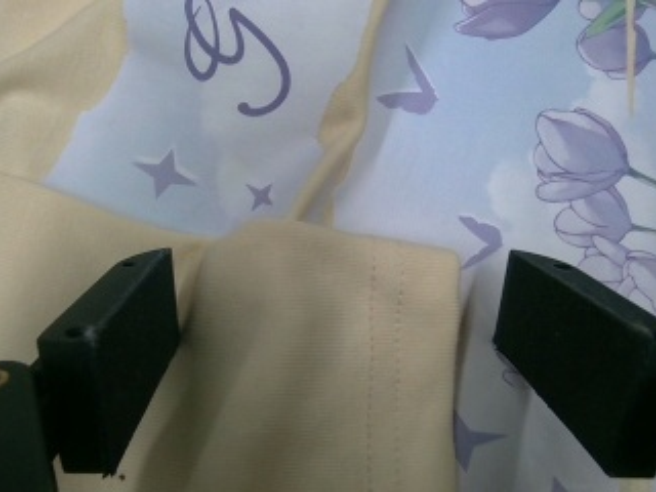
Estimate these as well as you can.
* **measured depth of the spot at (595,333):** 7.0 centimetres
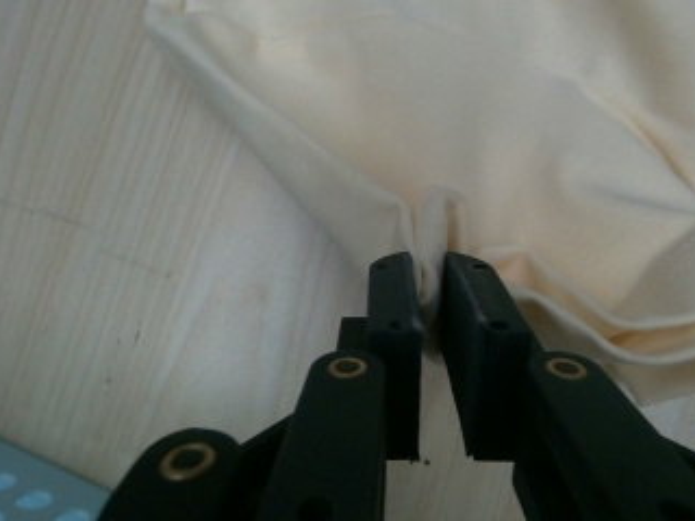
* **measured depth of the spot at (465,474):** 14.2 centimetres
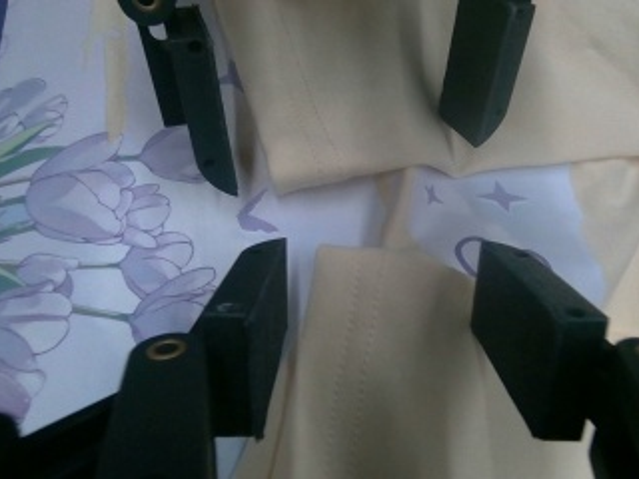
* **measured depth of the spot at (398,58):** 14.1 centimetres
